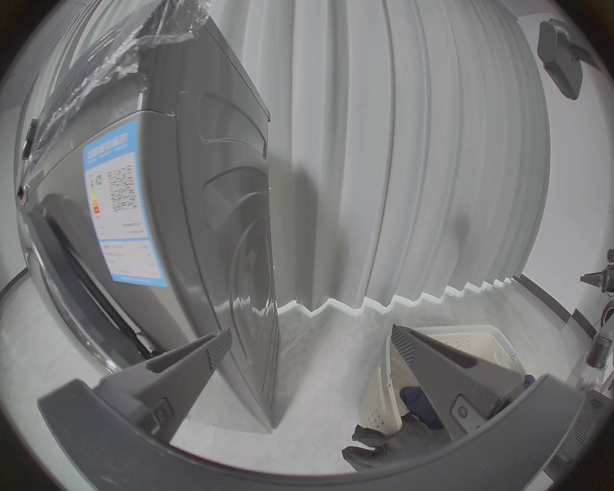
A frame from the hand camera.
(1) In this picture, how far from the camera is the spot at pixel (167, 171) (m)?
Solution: ~0.083 metres.
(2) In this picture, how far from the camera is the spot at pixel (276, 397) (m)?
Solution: ~0.466 metres.
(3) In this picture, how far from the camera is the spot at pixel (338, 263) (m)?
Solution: ~0.819 metres.
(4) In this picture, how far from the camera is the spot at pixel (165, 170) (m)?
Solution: ~0.082 metres.
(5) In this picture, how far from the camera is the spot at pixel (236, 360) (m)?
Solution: ~0.188 metres.
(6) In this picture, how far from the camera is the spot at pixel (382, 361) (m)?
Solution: ~0.304 metres.
